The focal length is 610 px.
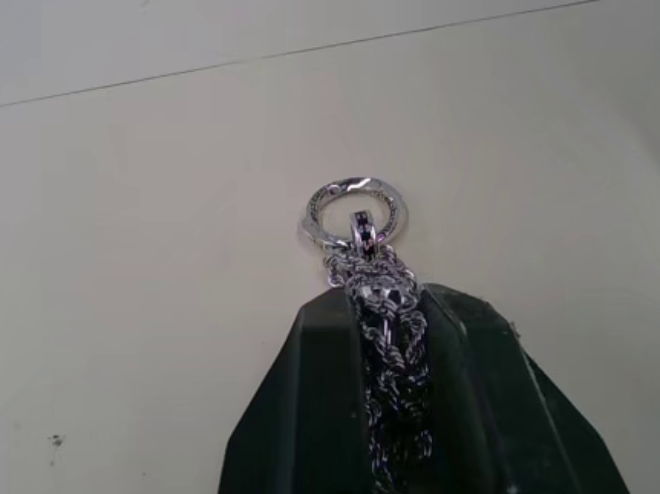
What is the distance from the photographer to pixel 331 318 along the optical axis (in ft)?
0.252

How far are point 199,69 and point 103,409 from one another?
0.302ft

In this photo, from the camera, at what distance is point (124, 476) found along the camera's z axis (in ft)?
0.328

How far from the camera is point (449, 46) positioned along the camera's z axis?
0.152m

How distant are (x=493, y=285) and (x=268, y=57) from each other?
0.088 metres

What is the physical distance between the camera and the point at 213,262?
0.398ft

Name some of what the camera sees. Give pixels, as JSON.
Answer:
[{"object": "chain", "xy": [386, 337]}]

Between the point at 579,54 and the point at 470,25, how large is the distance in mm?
29

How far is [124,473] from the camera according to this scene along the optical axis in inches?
3.94

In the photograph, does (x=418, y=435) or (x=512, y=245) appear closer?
(x=418, y=435)

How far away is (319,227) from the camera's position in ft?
0.392

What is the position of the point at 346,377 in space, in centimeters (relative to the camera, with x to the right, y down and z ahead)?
(0.2, 1.5, 6.9)

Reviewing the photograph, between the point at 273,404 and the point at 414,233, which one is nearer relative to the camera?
the point at 273,404

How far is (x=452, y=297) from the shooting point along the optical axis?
0.086 meters

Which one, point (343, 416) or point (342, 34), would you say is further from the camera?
point (342, 34)

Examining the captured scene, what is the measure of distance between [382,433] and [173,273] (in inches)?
2.24

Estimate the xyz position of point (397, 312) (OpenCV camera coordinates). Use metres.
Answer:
(0.010, 0.010, 0.092)

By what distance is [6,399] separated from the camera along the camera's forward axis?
0.361 feet
